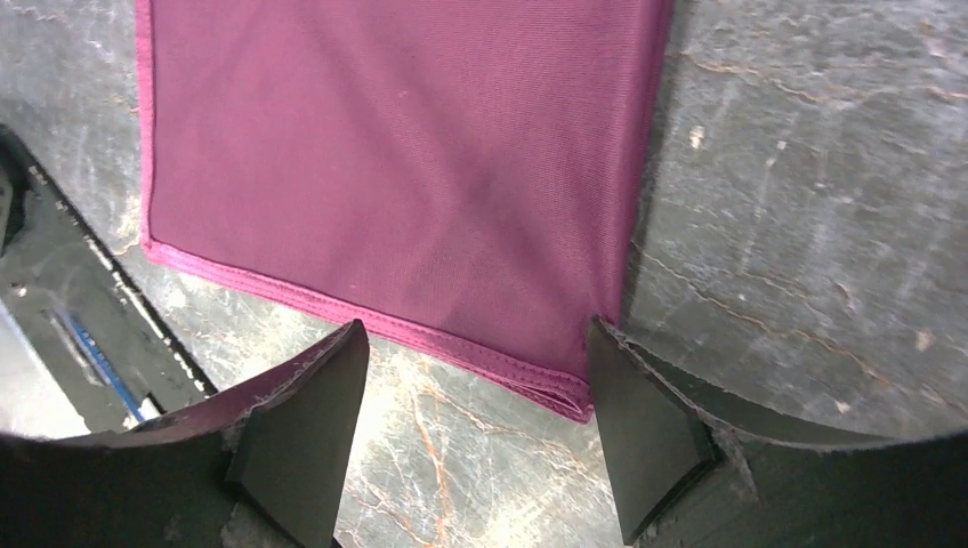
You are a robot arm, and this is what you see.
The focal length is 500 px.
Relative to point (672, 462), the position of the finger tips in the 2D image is higher.
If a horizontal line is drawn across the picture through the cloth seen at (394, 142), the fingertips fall below it.
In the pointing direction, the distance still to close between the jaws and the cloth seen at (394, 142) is 6.9 cm.
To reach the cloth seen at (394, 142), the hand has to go left.
